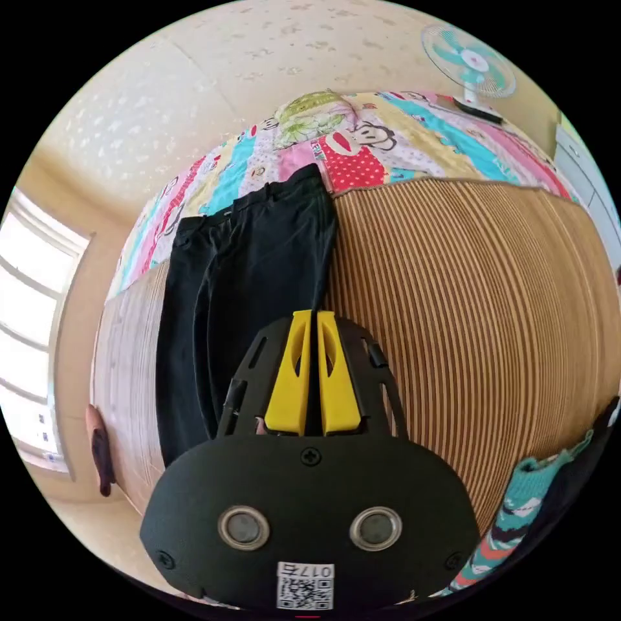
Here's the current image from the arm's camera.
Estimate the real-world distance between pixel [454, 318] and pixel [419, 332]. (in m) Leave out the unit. 0.041
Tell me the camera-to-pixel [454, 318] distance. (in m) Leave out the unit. 0.148
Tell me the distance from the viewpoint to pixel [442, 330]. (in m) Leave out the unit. 0.150
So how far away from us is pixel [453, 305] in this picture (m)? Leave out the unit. 0.151
